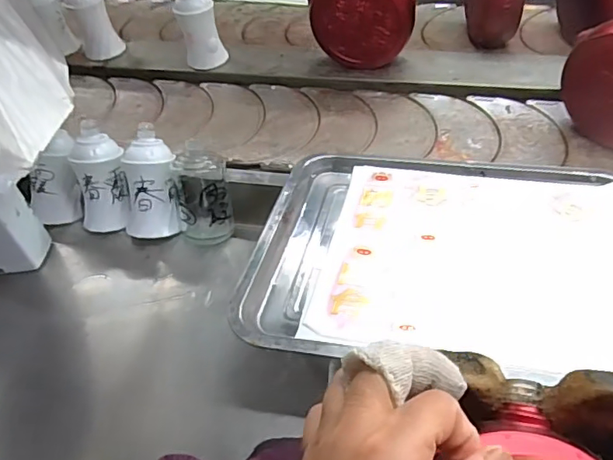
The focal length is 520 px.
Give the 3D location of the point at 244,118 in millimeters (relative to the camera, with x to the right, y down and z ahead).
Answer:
(-82, -150, 708)

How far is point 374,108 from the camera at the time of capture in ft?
2.240

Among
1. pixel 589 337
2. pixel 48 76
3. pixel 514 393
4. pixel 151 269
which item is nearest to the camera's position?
pixel 514 393

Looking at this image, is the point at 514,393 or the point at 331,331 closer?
the point at 514,393

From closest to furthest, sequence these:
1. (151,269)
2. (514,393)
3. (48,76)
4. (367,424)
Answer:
(367,424) → (514,393) → (48,76) → (151,269)

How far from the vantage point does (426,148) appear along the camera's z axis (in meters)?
0.615

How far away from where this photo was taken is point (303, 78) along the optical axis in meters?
0.739

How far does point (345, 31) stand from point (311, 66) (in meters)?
0.086

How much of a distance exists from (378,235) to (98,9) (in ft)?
2.003

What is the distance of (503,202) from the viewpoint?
0.497 meters

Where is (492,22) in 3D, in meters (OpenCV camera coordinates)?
(0.265, -0.295, 0.712)

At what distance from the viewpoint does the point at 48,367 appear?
0.654 m

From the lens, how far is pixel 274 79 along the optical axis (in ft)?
2.467

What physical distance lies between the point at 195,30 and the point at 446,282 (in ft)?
1.757

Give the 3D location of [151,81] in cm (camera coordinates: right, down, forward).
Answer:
(-23.2, -22.5, 80.8)

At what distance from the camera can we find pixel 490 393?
0.276 meters

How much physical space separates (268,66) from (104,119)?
0.782 ft

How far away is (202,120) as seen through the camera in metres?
0.718

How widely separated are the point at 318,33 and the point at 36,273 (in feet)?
1.491

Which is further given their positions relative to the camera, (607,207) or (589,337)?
(607,207)

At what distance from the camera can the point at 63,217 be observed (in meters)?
0.626

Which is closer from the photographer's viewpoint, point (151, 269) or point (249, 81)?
point (151, 269)

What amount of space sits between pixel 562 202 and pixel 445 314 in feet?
0.592
